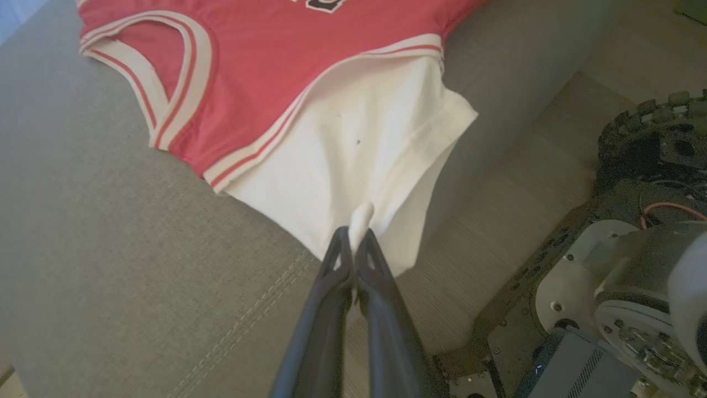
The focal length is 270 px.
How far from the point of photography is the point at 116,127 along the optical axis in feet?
0.65

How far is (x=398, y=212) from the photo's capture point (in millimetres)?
118

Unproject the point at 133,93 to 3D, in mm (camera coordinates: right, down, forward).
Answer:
(-170, -77, 204)

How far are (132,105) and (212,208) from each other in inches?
4.37

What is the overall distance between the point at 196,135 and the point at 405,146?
14.7cm

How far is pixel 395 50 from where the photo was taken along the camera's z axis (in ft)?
0.49

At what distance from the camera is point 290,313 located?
0.542 ft

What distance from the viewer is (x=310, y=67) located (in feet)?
0.57

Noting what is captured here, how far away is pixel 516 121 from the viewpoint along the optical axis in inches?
8.12

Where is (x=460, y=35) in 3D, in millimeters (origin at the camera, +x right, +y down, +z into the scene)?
(79, -114, 195)

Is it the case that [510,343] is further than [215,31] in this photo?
Yes

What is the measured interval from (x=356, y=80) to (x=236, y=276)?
139mm

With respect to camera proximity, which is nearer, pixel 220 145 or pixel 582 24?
pixel 220 145

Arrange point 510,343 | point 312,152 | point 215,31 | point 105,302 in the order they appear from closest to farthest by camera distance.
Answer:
point 312,152
point 105,302
point 215,31
point 510,343

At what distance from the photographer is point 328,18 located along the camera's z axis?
7.42 inches

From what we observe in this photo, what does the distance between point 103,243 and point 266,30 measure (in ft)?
0.62

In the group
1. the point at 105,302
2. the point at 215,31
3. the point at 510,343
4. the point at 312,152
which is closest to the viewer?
the point at 312,152

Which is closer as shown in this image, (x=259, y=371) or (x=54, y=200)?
(x=259, y=371)

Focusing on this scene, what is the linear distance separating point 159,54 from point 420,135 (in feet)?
0.73

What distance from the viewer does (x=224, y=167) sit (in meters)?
0.17

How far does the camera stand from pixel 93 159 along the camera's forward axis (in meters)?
0.20

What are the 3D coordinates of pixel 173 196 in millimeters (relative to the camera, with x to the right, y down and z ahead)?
(-120, 3, 179)

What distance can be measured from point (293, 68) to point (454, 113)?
11.0cm
